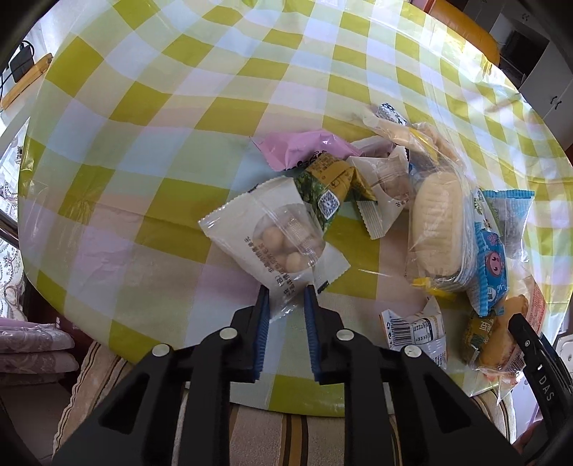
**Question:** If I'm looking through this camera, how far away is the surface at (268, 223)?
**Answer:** 11.5 centimeters

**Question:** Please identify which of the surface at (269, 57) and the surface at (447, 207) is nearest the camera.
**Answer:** the surface at (447, 207)

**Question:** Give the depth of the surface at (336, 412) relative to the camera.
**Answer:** 10.6 centimeters

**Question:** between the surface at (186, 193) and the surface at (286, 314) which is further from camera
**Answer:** the surface at (186, 193)

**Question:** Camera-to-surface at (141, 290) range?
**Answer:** 11.6 centimeters

